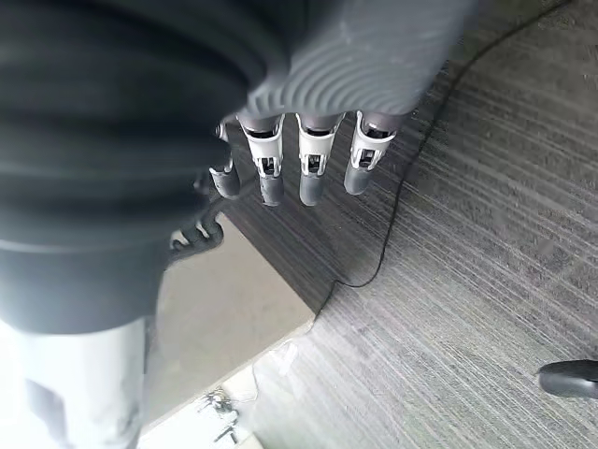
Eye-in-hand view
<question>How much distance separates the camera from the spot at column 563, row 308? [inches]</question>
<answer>22.6 in</answer>
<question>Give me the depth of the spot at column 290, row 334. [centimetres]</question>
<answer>103.8 cm</answer>
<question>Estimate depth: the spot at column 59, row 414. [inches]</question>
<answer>2.6 in</answer>
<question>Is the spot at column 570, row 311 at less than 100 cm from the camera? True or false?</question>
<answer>true</answer>
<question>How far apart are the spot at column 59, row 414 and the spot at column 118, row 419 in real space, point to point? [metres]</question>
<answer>0.045 m</answer>
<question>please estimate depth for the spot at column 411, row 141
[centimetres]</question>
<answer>70.0 cm</answer>
